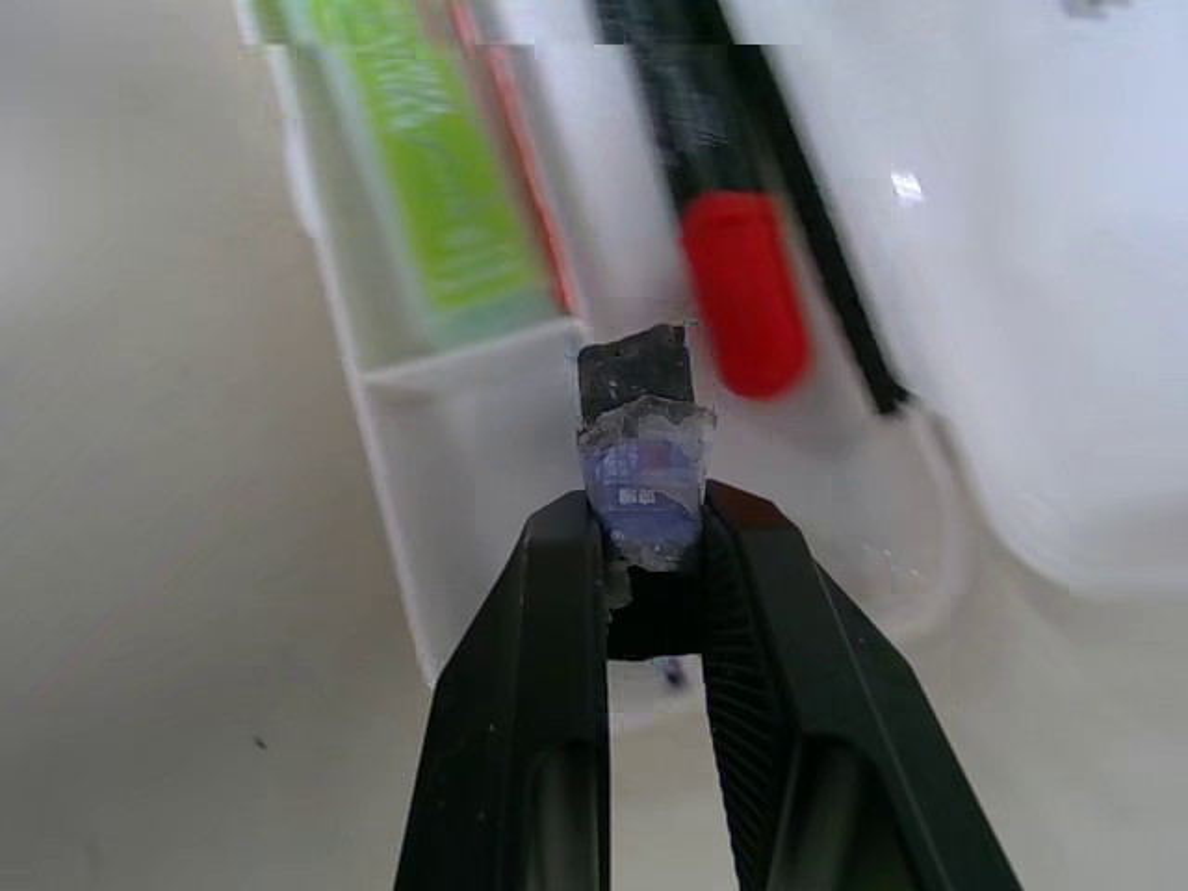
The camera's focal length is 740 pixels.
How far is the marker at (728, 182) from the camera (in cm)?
13.3
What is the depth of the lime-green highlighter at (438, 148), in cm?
13.3
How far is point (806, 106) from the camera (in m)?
0.14
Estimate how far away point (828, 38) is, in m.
0.13
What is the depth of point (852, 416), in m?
0.13
